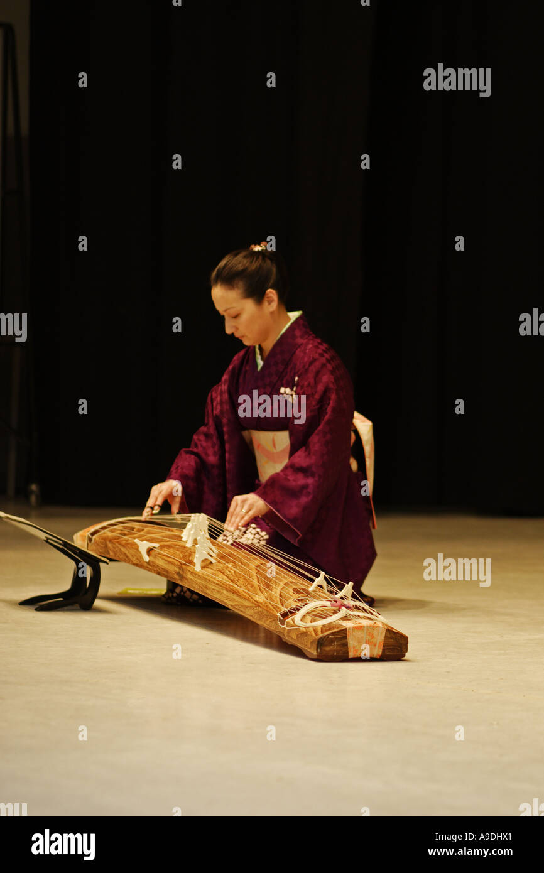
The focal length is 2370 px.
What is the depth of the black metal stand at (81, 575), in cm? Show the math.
Edge pixels: (70, 543), (41, 611)
Real size ≈ 18.6 cm
Size in the image = √((70 − 41)² + (611 − 543)²) = 74 px
Depth = focal length × real size ÷ size in the image = 2370 × 18.6 ÷ 74 = 595.7 cm
